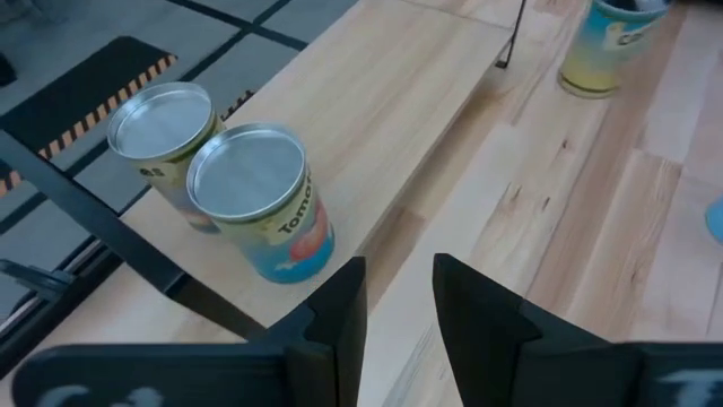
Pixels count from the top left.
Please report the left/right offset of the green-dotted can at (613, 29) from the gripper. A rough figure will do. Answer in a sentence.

Seen from the wrist camera, the green-dotted can at (613, 29) is offset from the fingertips by 23 centimetres to the right.

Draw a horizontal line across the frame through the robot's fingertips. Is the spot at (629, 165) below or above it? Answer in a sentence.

In the frame, the spot at (629, 165) is above the robot's fingertips.

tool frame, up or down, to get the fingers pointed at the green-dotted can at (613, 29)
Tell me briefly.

It's up.

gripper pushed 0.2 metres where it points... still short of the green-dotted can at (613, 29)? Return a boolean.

True

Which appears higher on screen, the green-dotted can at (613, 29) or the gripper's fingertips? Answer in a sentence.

The green-dotted can at (613, 29) is higher in the frame.

